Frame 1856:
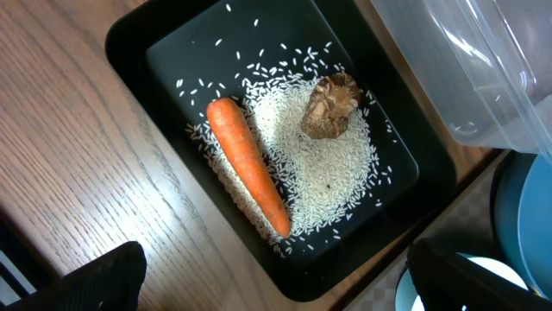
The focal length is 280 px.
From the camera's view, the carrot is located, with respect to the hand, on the left.
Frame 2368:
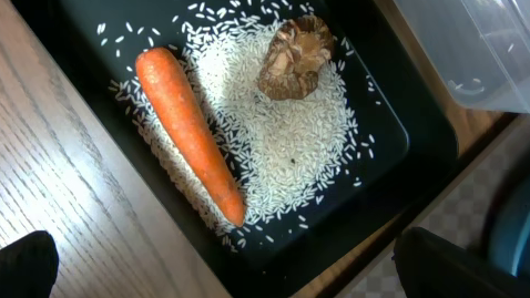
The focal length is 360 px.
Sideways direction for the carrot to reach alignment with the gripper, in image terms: right.
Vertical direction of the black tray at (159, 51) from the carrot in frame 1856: up
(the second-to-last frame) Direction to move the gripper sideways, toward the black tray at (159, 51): left.
